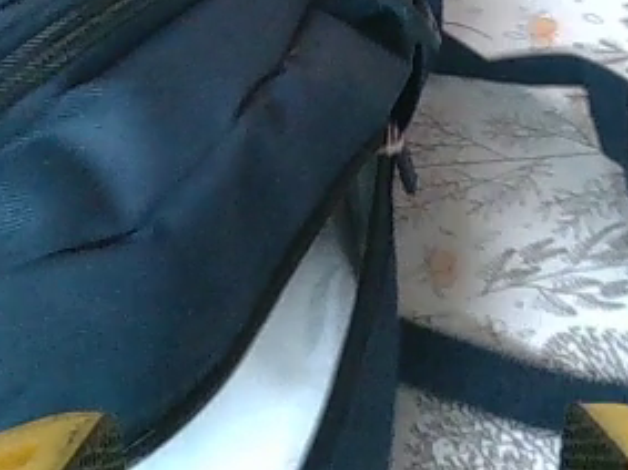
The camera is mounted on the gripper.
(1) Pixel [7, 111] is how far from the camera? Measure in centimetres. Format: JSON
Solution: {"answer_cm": 16.3}
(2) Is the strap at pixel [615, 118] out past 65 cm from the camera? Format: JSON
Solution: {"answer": false}
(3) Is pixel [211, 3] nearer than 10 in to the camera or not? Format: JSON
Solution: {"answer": true}
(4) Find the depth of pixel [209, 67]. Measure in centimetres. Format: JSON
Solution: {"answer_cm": 18.9}
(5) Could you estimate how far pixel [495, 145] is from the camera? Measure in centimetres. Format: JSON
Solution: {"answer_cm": 38.1}
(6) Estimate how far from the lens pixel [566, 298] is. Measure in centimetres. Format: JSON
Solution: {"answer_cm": 33.8}
